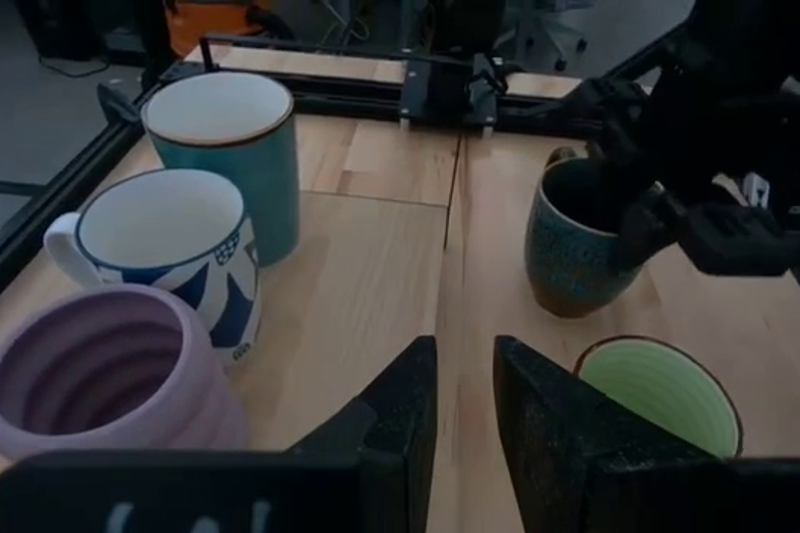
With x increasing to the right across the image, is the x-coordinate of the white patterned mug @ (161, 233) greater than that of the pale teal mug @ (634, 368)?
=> no
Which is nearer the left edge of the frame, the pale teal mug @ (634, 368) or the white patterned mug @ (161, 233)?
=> the white patterned mug
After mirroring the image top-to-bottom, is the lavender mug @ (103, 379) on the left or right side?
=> left
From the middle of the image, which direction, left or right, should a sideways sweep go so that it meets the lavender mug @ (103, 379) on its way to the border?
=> left
